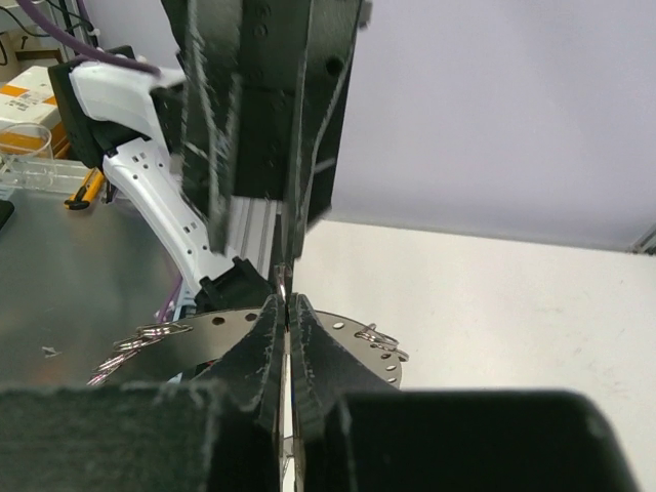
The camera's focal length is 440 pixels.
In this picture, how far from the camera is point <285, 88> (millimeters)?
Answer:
around 192 mm
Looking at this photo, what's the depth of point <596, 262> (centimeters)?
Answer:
around 82.7 cm
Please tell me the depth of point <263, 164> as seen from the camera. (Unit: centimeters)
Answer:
around 20.5 cm
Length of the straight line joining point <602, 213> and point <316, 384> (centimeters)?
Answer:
around 93.2 cm
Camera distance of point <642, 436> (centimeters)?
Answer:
around 61.7 cm
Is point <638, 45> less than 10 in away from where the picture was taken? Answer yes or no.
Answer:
no
